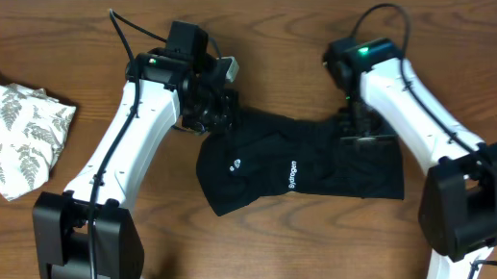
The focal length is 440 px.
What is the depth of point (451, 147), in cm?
49.3
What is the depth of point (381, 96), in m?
0.59
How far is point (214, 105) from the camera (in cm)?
70.1
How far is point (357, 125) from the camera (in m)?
0.75
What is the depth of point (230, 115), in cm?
70.9
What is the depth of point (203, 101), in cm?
67.5
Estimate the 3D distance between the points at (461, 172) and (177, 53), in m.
0.41
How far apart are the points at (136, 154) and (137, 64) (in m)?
0.14
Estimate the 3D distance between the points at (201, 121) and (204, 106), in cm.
3.8
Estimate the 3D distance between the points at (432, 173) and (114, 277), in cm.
35.2
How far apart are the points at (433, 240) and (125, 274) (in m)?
0.36
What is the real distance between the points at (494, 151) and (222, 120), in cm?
40.0
